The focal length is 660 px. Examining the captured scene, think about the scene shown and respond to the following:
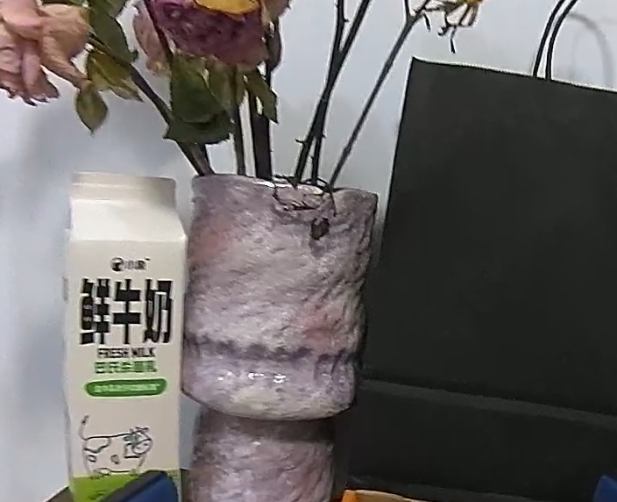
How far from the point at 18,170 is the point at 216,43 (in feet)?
1.10

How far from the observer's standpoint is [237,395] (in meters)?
0.39

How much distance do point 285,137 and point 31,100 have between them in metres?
0.22

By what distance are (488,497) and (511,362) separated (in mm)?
85

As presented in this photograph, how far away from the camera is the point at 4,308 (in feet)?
1.92

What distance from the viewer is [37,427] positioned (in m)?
0.58

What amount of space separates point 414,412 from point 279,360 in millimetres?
88

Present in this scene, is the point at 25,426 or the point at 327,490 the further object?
the point at 25,426

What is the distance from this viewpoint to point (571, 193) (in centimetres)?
36.3

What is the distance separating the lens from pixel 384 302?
391 millimetres

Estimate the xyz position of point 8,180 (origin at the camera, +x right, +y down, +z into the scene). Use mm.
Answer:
(-288, -72, 578)

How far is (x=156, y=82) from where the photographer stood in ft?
1.49

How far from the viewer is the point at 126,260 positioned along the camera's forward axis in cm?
38.0

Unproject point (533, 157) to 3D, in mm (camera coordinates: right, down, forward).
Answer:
(131, -57, 369)

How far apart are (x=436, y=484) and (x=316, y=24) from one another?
355mm

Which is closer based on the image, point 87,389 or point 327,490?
point 87,389

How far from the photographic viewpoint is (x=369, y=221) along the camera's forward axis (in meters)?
0.41

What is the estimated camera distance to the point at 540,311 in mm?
369

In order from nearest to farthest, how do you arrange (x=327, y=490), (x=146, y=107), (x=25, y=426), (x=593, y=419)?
(x=593, y=419) < (x=327, y=490) < (x=146, y=107) < (x=25, y=426)

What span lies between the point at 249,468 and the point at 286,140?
0.25 m

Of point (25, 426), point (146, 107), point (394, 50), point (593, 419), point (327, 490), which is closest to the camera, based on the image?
point (593, 419)

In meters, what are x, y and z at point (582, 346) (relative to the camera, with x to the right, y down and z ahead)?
(0.162, 0.055, 0.362)

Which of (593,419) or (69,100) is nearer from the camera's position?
(593,419)
